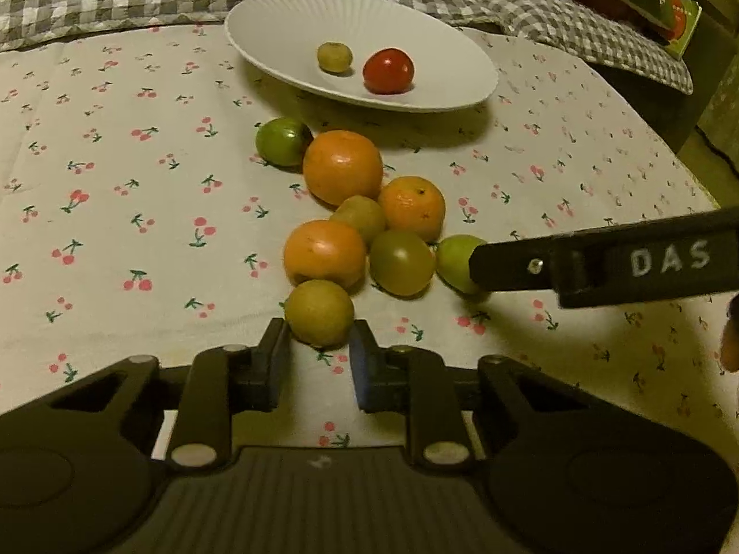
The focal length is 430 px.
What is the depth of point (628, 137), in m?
0.354
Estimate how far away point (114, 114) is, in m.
0.256
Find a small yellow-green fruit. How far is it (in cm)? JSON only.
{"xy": [334, 57], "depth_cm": 30.2}
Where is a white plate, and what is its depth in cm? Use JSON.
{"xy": [280, 26], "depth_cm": 32.3}
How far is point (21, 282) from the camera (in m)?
0.167
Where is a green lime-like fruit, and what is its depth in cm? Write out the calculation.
Location: (454, 260)
Edges: (460, 234), (461, 295)
Size in the image = sqrt((461 - 460)^2 + (295 - 234)^2) = 61 px
Real size ≈ 2.9 cm
Distance = focal length * real size / size in the image = 430 * 2.9 / 61 = 20.4 cm
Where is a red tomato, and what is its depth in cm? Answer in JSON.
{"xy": [387, 71], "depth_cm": 29.0}
